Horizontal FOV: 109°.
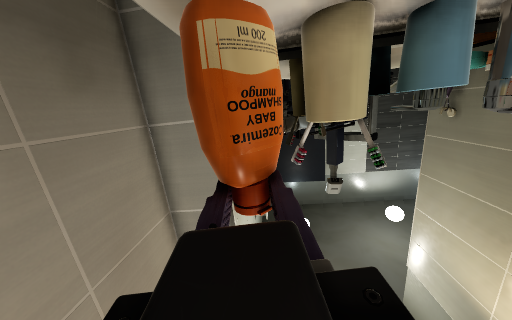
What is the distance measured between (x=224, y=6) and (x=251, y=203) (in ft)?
0.396

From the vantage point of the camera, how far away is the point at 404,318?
0.044 metres

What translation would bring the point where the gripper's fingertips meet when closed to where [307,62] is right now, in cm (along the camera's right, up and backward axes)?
(6.7, 13.5, -5.2)

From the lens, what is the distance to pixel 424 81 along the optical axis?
0.704ft

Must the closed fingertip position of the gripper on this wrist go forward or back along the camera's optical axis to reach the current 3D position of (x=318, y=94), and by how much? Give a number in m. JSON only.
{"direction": "forward", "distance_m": 0.049}

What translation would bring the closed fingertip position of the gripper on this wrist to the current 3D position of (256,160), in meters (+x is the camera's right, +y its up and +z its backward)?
(0.006, 0.018, 0.044)

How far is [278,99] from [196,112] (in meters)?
0.055

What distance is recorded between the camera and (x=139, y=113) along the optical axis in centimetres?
35.8

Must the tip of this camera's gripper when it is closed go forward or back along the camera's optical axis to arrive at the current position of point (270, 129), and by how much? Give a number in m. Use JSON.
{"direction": "back", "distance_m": 0.044}

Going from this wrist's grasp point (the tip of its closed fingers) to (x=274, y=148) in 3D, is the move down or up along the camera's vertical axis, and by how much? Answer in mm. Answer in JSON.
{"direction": "up", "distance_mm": 26}

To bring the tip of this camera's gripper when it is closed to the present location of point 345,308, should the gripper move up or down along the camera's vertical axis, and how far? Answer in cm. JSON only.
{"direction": "down", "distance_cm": 2.0}

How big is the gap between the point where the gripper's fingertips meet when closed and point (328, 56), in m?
0.157

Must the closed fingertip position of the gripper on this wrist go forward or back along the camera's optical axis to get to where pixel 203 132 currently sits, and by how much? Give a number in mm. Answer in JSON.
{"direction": "back", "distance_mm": 53}

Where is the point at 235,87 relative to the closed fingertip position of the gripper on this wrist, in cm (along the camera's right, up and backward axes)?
(-0.6, 5.9, 6.5)

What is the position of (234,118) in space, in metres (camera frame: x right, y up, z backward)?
(-0.013, 0.024, -0.107)

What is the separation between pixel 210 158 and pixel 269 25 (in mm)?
92

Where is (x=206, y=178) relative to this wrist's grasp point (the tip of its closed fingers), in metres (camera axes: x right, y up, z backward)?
(-0.102, -0.022, -0.232)

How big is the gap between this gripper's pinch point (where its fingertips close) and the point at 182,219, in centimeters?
33.8

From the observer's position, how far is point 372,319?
4.4 centimetres

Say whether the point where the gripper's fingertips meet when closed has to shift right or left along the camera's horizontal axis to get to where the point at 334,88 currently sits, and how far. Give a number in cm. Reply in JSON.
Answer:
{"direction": "right", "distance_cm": 9.3}
